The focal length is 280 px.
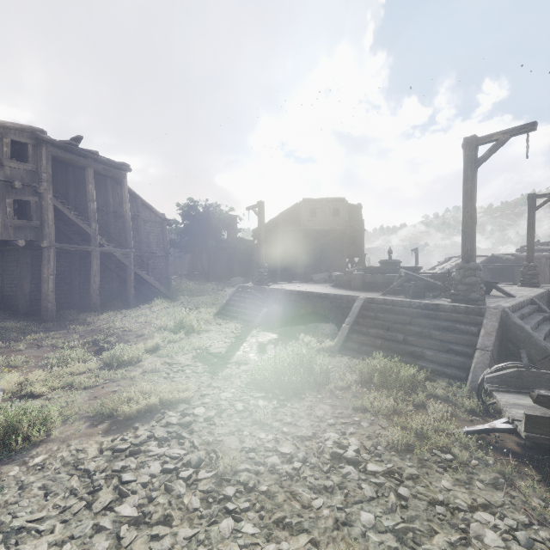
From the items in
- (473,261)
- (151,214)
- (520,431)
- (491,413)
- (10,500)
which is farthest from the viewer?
(151,214)

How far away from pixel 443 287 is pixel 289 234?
24.0 metres

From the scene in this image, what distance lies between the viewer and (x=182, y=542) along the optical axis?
2.68m

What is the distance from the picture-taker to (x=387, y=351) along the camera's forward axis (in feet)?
25.6

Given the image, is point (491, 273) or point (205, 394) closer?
point (205, 394)

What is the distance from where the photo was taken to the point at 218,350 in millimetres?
8852

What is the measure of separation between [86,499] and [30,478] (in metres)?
1.00

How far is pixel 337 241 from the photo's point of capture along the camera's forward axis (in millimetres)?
30516

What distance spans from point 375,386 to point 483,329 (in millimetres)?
3025

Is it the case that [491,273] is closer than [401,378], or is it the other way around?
[401,378]

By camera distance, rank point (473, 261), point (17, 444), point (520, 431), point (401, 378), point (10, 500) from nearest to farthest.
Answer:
point (10, 500)
point (520, 431)
point (17, 444)
point (401, 378)
point (473, 261)

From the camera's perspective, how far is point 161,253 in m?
23.5

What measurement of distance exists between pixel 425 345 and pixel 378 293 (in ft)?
14.3

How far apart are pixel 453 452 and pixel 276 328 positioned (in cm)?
826

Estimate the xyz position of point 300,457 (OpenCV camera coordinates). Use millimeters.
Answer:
(353, 2543, 3830)

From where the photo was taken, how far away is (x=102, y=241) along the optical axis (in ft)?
55.2

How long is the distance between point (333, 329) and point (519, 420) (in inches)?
311

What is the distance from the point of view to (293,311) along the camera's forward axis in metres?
12.3

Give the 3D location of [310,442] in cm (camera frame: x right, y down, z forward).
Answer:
(55, 257, 423)

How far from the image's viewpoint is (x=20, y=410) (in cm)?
447

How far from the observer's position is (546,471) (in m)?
3.58

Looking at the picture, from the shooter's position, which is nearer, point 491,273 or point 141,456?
point 141,456

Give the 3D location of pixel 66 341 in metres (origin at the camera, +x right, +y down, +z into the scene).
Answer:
(-8.77, 2.80, 11.57)
